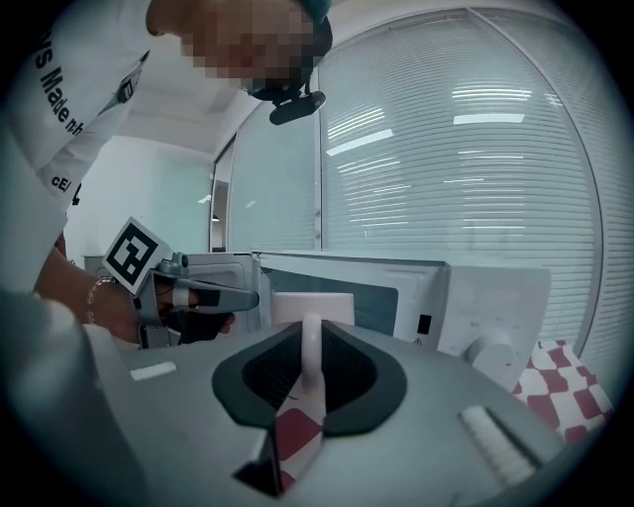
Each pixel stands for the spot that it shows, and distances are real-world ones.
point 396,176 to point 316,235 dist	375 mm
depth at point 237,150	1399 mm
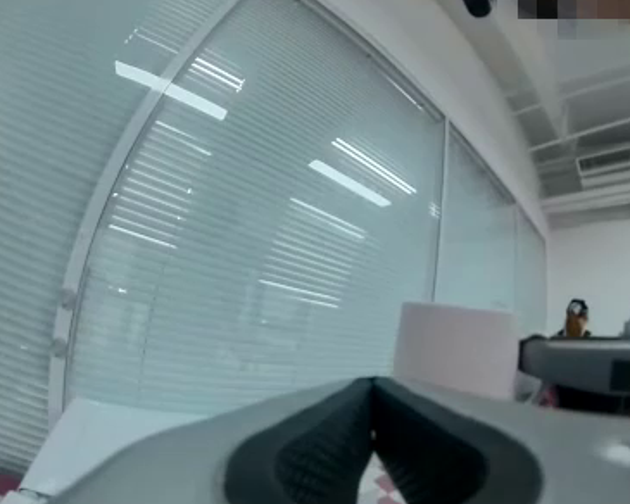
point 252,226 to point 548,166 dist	3809 mm
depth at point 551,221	2633 mm
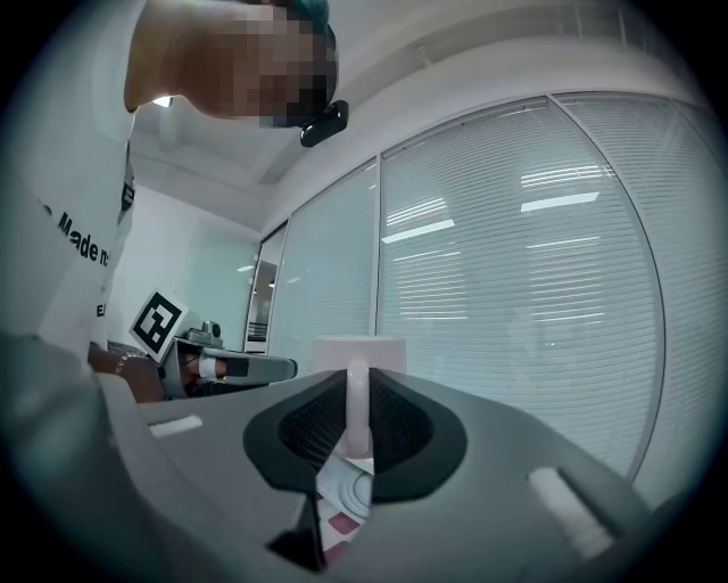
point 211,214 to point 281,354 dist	2366 mm
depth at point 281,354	1336 mm
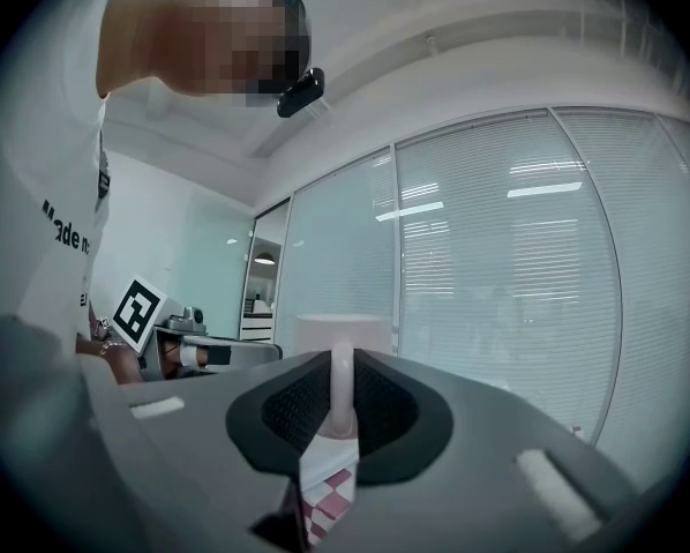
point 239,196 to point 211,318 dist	1885 mm
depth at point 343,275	1232 mm
